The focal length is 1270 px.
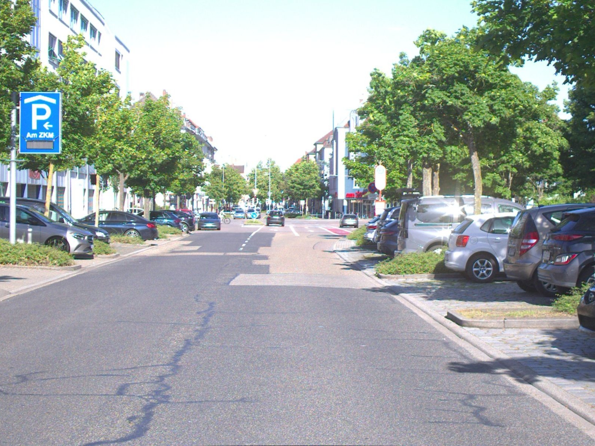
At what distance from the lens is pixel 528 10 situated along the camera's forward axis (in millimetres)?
17654

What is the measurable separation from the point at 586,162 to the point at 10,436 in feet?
225

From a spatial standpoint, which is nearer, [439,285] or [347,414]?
[347,414]

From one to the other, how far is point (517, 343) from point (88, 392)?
20.4ft

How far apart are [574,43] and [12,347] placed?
8.36m

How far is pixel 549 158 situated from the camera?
7250 centimetres

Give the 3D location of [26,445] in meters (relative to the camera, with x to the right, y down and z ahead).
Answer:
(-1.69, 1.38, 7.95)

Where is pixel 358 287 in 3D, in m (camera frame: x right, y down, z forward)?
(1.24, 1.29, 25.81)

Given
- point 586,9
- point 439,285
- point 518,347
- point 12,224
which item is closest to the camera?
point 518,347

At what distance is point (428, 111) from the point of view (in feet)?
102

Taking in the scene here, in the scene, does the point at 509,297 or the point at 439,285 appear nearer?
the point at 509,297

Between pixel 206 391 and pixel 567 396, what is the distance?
3025mm

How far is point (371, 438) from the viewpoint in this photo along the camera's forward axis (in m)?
8.49

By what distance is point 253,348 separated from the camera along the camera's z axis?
13.8 m

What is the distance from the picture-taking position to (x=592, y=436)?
8912 millimetres

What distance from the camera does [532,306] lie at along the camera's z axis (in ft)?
66.0

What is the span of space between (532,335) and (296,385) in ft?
18.7

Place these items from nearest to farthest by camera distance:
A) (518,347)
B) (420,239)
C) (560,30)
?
1. (518,347)
2. (560,30)
3. (420,239)

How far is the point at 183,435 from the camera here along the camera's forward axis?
28.0 feet

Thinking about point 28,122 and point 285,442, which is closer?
point 285,442

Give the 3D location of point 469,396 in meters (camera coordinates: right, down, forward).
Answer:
(1.43, 1.43, 10.61)

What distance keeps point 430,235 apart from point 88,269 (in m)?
8.44

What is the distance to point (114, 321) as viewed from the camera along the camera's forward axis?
16.9 metres
